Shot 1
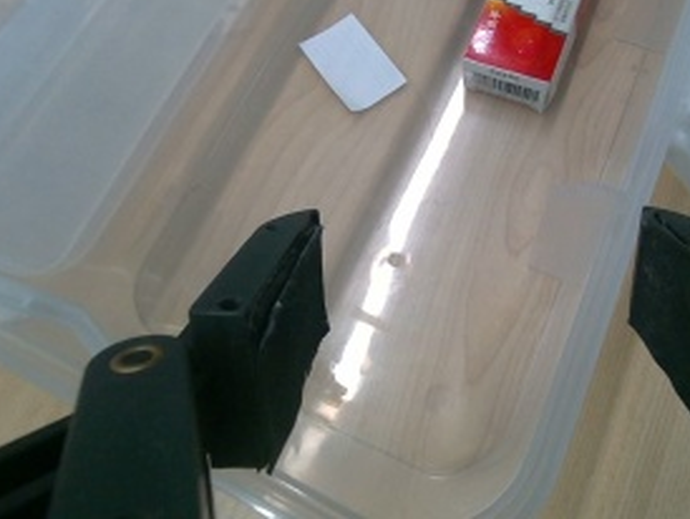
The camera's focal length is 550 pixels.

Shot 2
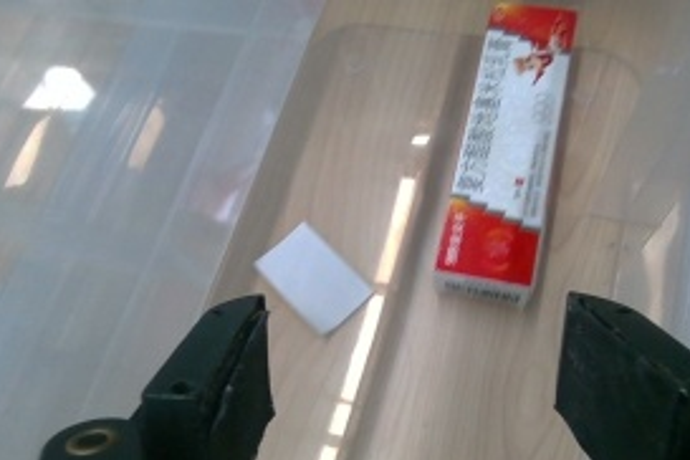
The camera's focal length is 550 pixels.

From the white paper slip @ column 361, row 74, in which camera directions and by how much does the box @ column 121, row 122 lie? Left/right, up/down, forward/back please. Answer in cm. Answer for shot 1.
12.2 cm to the left; 2.2 cm down; 0.6 cm forward
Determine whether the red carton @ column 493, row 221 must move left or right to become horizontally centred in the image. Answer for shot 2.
Left
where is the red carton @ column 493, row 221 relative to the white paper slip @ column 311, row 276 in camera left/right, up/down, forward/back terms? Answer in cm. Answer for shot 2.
7.8 cm to the right; 2.1 cm up; 3.3 cm back
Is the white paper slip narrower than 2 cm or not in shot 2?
No
